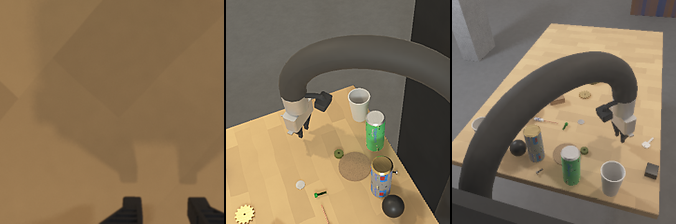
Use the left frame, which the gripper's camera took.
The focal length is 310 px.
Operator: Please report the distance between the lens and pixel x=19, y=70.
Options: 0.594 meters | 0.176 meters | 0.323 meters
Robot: 0.176 meters
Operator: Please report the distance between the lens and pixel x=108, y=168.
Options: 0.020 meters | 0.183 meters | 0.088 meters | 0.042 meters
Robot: 0.183 meters
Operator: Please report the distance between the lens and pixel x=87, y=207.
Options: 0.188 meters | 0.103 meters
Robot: 0.188 meters
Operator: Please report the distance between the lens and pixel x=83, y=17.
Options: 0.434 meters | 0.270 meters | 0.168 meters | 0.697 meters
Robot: 0.168 meters
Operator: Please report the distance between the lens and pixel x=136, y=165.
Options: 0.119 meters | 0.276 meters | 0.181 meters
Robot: 0.181 meters
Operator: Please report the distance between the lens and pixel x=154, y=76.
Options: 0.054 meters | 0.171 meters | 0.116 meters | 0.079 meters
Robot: 0.171 meters
